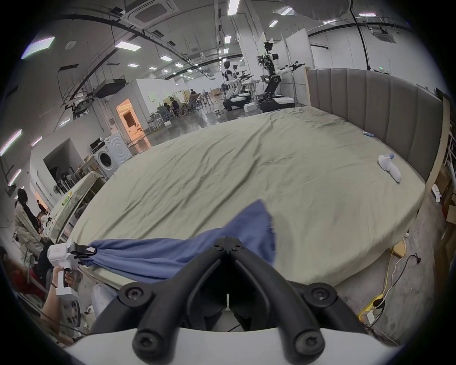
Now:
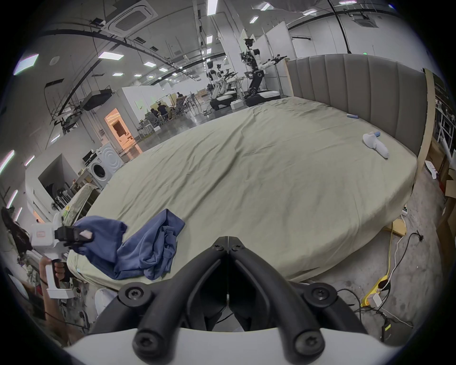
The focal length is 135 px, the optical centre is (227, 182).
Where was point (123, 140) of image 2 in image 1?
[132, 131]
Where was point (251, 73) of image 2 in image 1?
[267, 77]
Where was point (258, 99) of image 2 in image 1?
[273, 104]
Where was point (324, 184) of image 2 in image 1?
[341, 204]
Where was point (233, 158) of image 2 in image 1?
[251, 166]
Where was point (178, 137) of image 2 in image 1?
[191, 135]
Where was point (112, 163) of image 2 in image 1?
[119, 153]
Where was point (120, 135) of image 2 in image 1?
[129, 125]
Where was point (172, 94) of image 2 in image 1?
[186, 91]
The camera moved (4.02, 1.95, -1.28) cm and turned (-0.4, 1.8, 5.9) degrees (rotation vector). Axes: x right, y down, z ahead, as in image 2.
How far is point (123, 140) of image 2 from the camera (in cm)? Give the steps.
In image 1: (132, 131)
Lens distortion: too large to triangulate
Estimated depth ≈ 630.7 cm
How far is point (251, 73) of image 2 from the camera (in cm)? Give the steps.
In image 1: (267, 77)
Lens distortion: too large to triangulate
Estimated depth ≈ 204.6 cm
